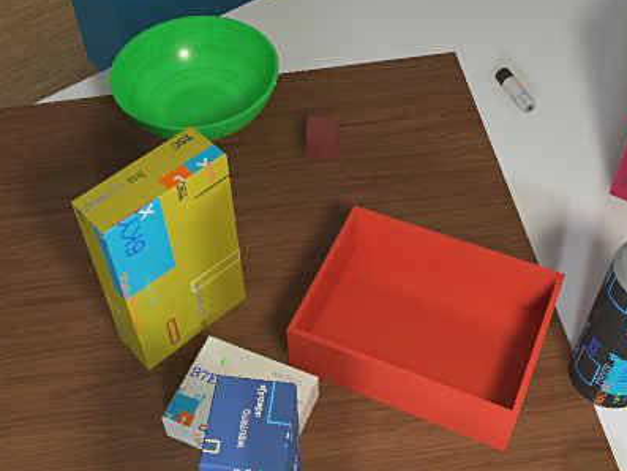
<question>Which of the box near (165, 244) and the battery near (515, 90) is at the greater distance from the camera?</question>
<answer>battery</answer>
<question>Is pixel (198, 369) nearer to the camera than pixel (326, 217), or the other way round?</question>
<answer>pixel (198, 369)</answer>
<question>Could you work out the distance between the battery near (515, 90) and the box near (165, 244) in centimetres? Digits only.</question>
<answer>39.2</answer>
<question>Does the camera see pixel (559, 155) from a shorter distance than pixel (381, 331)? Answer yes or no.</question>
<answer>No</answer>
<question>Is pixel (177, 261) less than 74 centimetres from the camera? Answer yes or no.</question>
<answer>Yes</answer>
